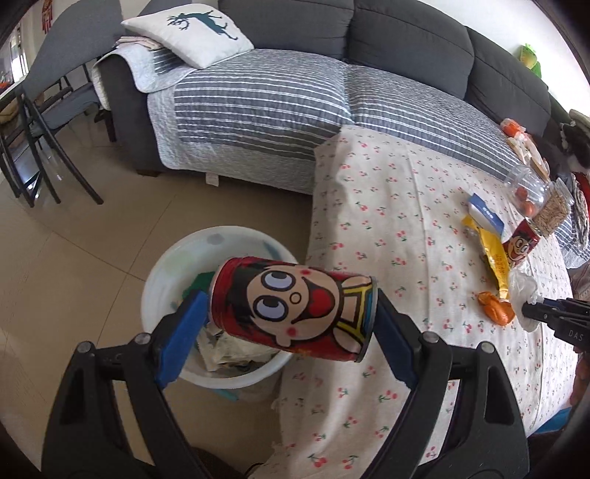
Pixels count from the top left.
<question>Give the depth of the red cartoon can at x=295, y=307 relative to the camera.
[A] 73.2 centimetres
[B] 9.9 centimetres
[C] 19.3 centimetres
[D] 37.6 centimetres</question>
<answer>B</answer>
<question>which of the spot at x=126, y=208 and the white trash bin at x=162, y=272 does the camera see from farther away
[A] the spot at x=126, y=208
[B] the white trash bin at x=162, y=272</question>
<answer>A</answer>
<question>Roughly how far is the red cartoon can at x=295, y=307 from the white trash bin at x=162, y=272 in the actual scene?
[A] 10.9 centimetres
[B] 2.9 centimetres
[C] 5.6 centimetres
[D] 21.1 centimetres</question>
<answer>D</answer>
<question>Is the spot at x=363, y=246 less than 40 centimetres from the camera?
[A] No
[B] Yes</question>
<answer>B</answer>
